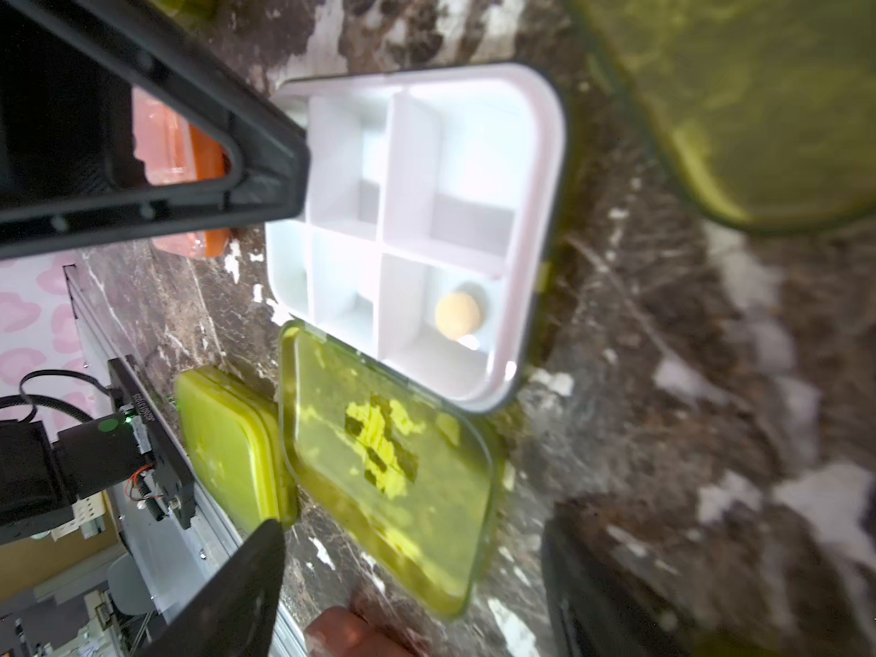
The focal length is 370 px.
Q1. Hey, is the white pillbox tray at [437, 149] more than 18 centimetres away from the gripper's fingertips if you measure in a straight line? Return a boolean.
A1. False

Q2. Answer farther or closer: relative to the camera, which way must the white pillbox tray at [437, 149] move to reach the olive translucent lid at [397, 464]?
A2. Farther.

Q3. To put the olive translucent lid at the white pillbox tray at [437, 149], which way in the frame must it move? Answer with up or down.
A3. Up.

